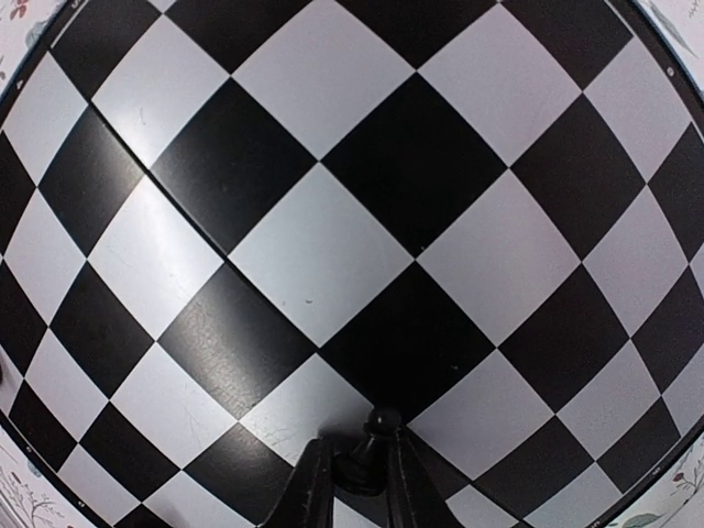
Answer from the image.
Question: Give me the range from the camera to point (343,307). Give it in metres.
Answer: 0.088 m.

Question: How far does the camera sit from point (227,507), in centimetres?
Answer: 9.9 cm.

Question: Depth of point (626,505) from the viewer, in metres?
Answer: 0.099 m.

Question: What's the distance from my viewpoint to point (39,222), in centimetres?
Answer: 8.7 cm.

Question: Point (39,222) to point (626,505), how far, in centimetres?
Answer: 23.3 cm.

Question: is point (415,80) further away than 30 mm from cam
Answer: Yes.

